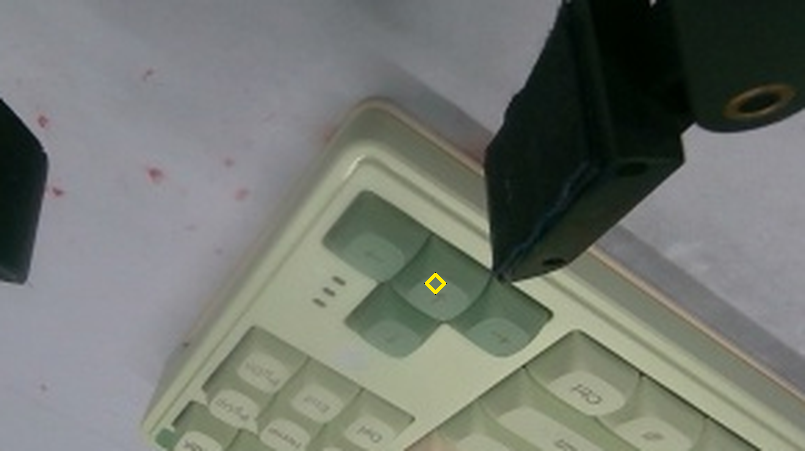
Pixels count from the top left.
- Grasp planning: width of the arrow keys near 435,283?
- ~0.017m
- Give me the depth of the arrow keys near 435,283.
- ~0.142m
